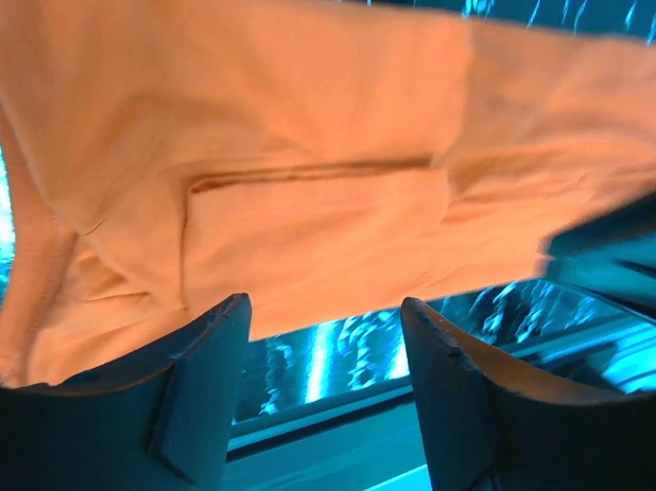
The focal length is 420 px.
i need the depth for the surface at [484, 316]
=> 40.3 cm
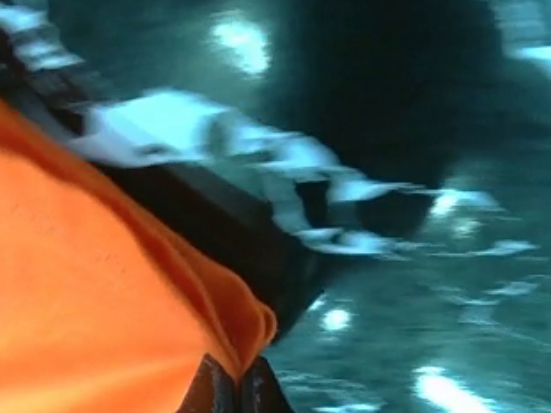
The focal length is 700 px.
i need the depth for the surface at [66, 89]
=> 12.0 cm
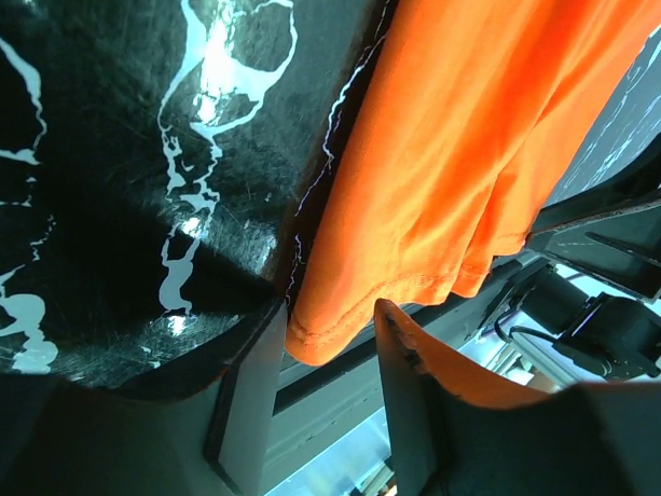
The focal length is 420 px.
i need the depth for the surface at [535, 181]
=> 24.3 cm
